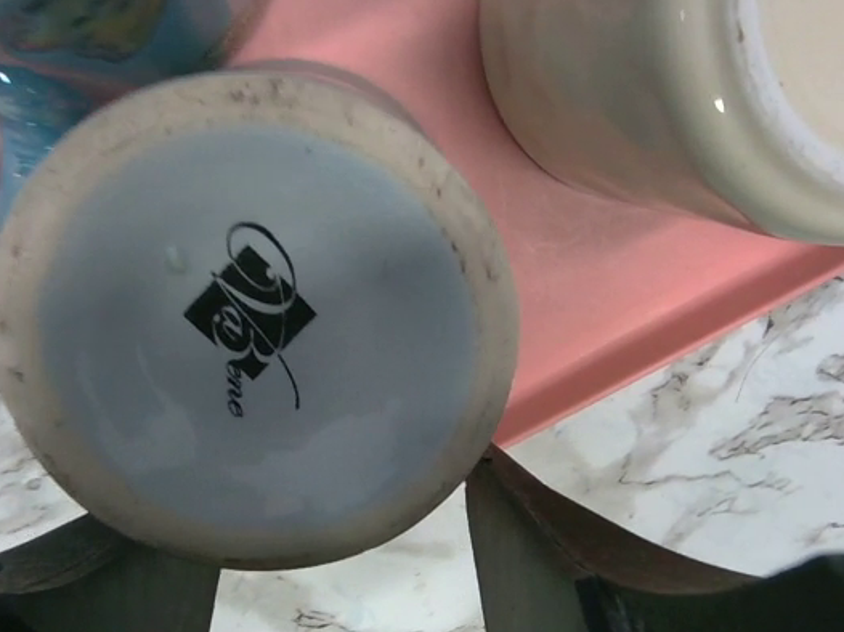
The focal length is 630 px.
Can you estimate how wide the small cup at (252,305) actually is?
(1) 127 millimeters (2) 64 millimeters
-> 2
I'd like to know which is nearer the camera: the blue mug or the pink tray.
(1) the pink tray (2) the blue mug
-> 2
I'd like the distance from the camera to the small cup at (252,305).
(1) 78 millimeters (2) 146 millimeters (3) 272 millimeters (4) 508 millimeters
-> 1
